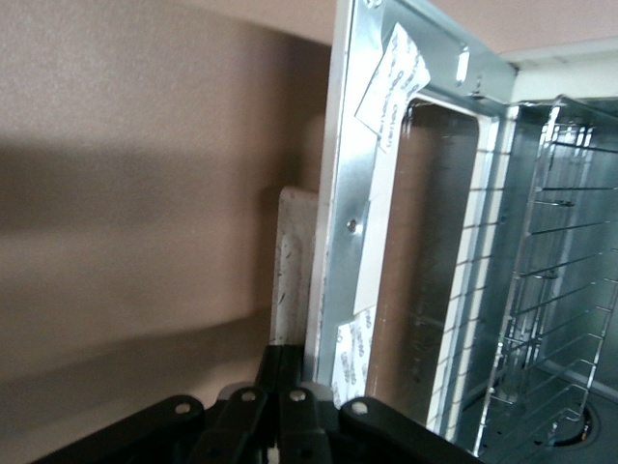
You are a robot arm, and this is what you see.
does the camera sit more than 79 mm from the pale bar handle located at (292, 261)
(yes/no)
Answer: Yes
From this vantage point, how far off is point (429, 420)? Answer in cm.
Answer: 25.9 cm
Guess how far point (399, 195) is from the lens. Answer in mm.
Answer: 242 mm
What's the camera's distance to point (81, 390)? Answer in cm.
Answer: 14.7 cm
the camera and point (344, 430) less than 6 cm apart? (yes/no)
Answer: No
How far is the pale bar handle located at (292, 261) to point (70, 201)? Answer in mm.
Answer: 85 mm
